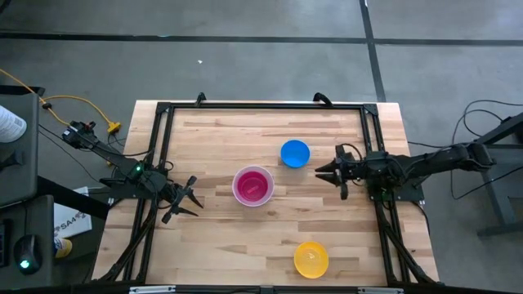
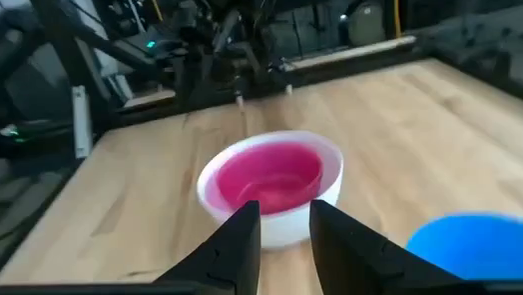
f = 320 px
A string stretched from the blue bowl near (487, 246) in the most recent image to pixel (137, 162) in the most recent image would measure 52 centimetres.
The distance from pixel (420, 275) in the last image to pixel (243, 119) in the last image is 60 centimetres.
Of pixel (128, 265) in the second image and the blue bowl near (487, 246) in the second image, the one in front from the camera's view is the blue bowl near (487, 246) in the second image.
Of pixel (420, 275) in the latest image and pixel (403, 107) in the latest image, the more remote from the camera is pixel (403, 107) in the latest image.
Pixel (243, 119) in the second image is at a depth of 65 centimetres.
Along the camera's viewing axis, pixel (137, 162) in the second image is 58 centimetres out.
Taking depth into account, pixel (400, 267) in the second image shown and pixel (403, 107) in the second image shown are 56 centimetres apart.
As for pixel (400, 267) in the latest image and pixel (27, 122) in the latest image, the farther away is pixel (27, 122) in the latest image.
